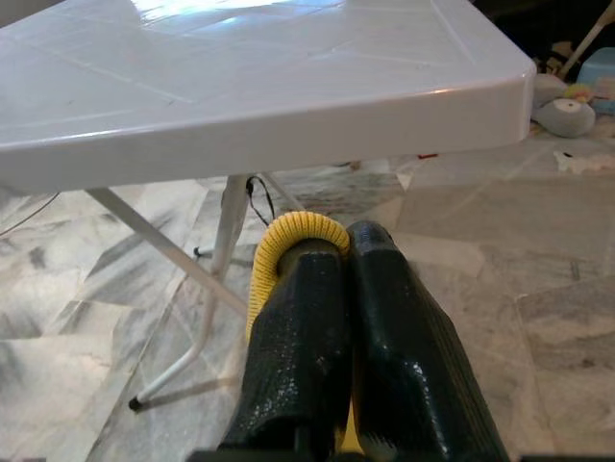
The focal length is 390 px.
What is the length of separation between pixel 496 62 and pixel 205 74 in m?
0.225

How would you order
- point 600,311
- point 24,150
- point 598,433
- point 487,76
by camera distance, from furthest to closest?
point 600,311 → point 598,433 → point 24,150 → point 487,76

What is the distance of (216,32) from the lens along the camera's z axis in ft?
1.423

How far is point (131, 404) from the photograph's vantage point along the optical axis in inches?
34.73

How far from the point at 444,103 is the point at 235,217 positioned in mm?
431

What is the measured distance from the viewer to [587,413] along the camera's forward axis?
2.437 feet

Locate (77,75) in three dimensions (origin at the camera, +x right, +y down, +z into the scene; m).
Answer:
(-0.233, -0.154, 0.395)

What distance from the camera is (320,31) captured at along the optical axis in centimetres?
36.8

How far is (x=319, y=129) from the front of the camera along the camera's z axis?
26.5 cm

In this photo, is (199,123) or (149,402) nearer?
(199,123)

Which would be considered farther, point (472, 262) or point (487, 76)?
point (472, 262)

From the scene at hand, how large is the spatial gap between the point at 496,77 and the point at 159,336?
102.1 cm

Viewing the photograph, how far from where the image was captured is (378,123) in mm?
258

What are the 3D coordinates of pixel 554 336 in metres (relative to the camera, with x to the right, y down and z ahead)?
(0.548, 0.240, 0.853)

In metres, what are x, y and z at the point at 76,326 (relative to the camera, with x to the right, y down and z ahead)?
(-0.659, 0.285, 1.115)

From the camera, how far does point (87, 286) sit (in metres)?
1.236

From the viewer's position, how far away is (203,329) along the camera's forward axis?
798mm

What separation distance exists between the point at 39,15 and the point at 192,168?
777 millimetres

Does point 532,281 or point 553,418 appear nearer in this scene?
point 553,418

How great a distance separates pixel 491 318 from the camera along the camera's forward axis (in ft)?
2.978

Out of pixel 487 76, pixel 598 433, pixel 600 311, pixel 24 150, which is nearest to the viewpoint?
pixel 487 76

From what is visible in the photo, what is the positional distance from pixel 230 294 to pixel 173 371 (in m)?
0.310

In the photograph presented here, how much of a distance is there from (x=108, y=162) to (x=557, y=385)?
900 millimetres
